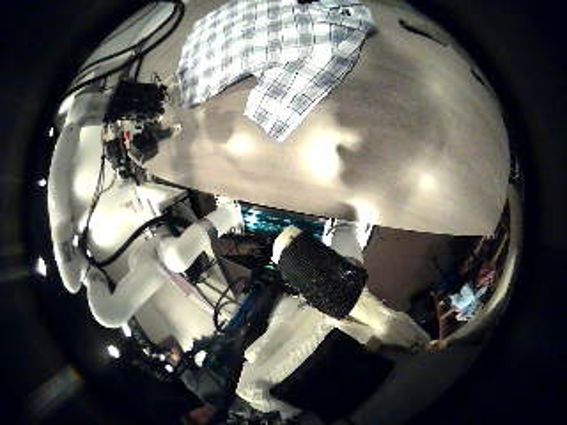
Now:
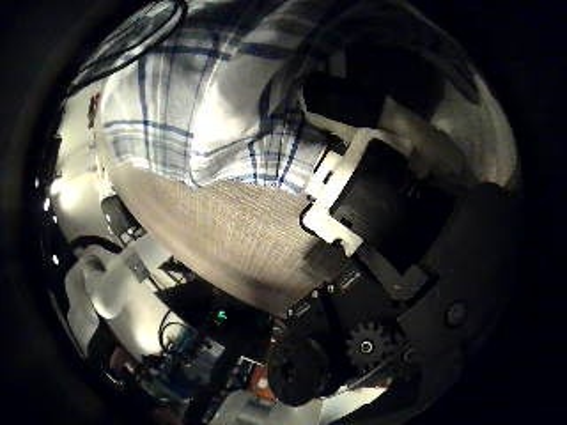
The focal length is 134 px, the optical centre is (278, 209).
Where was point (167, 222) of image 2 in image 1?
[247, 171]
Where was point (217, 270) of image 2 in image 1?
[275, 186]
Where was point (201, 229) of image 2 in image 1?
[269, 162]
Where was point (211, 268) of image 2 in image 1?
[272, 188]
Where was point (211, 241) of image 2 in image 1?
[274, 166]
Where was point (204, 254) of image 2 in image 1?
[269, 178]
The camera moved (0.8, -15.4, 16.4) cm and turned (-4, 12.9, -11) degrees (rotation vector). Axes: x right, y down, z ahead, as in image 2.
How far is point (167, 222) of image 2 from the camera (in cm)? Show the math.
In image 1: (247, 171)
Lens distortion: too large to triangulate
Depth: about 13.4 cm
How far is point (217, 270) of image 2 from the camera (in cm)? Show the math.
In image 1: (275, 186)
Lens distortion: too large to triangulate
Depth: about 14.0 cm
